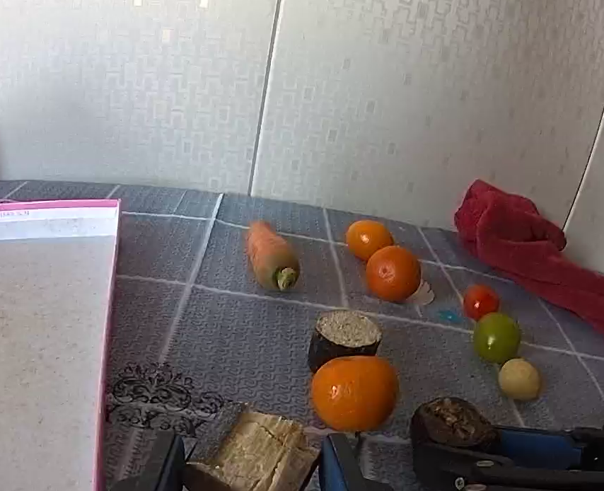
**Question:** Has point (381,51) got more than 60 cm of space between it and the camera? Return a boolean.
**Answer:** false

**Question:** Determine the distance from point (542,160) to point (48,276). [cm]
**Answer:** around 50.9 cm

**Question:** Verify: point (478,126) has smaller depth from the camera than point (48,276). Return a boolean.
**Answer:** false

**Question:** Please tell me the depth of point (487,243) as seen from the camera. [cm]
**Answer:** around 37.7 cm

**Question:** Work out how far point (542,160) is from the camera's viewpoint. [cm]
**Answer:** around 45.4 cm

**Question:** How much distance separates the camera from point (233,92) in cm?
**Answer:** around 40.4 cm

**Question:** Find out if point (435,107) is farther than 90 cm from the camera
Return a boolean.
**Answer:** false

